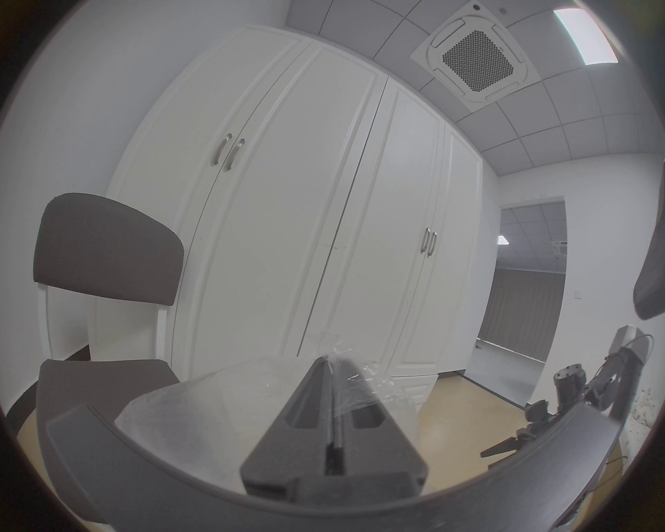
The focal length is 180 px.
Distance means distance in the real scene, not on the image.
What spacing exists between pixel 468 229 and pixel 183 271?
121.9 cm

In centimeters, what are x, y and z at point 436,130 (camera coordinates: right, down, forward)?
(53.1, -69.9, 69.7)

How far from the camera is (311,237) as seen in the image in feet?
1.763

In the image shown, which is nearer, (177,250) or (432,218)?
(177,250)

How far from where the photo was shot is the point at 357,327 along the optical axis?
0.615 meters

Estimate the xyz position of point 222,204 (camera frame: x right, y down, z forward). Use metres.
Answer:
(-0.312, -0.176, 0.445)

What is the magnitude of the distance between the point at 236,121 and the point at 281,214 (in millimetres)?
352

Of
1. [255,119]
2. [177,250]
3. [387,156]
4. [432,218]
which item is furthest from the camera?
[432,218]

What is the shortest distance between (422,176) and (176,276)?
3.092 feet

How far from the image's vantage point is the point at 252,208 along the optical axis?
0.475m

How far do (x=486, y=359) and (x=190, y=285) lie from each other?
496.3 cm

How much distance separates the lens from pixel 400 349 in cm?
69.6

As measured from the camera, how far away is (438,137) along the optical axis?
70.1 centimetres

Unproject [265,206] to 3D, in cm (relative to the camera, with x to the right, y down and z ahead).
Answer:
(-19.4, -17.6, 48.6)

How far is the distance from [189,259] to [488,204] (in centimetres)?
293.0

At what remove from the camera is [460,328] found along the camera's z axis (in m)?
1.701

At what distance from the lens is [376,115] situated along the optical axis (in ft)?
1.914

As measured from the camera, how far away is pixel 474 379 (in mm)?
1761

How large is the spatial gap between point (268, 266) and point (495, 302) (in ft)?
22.845

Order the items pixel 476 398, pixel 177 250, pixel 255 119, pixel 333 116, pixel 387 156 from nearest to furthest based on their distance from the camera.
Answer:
1. pixel 177 250
2. pixel 255 119
3. pixel 333 116
4. pixel 387 156
5. pixel 476 398

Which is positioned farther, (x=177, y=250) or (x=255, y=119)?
(x=255, y=119)

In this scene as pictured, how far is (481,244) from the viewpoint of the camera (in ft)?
5.791

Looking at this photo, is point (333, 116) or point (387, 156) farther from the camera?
point (387, 156)
